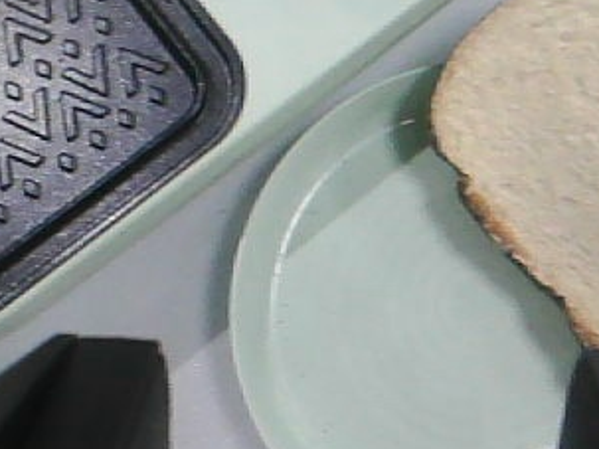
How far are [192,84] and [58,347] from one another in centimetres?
23.1

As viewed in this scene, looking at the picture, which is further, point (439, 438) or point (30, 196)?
point (439, 438)

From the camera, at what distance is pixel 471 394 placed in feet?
1.18

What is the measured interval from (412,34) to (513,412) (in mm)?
154

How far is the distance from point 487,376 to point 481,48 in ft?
0.40

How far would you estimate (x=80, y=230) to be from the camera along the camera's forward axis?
1.071 ft

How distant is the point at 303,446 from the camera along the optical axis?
35.6 centimetres

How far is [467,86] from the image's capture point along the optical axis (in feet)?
1.13

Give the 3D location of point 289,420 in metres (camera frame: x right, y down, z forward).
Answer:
(-0.003, 0.071, 0.358)

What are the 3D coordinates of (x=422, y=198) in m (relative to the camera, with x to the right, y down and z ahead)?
(0.048, -0.010, 0.373)

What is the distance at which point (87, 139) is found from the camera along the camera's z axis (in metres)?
0.33

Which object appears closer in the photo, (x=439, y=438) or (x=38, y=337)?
(x=439, y=438)

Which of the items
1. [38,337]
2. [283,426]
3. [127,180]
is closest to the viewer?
[127,180]

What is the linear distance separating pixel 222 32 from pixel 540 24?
11.4 centimetres

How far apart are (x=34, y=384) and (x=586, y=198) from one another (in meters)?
0.27

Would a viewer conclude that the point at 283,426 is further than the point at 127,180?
Yes

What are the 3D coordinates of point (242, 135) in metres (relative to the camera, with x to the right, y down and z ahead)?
(-0.019, -0.030, 0.330)

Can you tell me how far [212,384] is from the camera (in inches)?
14.75

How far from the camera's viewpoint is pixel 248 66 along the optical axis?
13.05 inches

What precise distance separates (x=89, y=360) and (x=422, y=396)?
26.4cm

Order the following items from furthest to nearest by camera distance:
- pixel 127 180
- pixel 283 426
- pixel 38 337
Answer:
pixel 38 337
pixel 283 426
pixel 127 180

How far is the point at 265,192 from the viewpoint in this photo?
0.36 m

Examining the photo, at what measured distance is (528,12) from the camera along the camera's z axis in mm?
344
